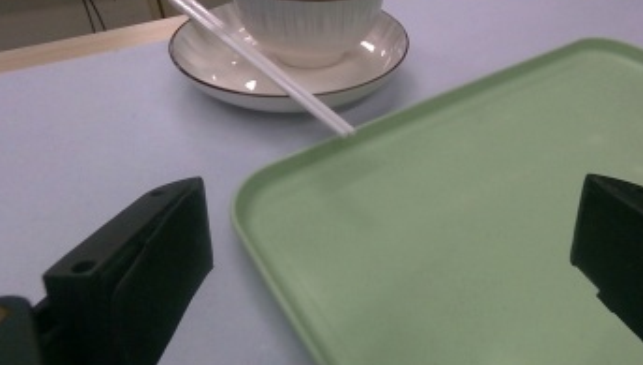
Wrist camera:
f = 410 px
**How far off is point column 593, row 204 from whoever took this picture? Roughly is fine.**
Around 3 in.

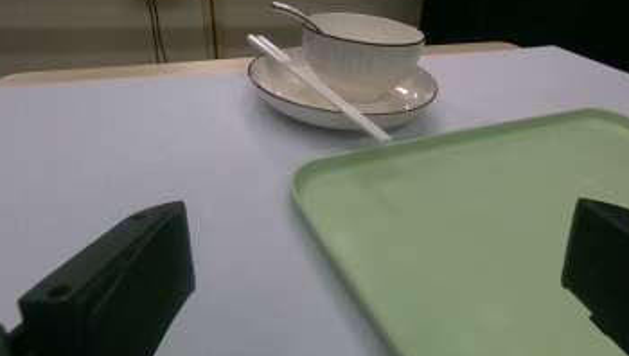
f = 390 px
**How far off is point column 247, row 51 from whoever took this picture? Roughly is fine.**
Around 63 in.

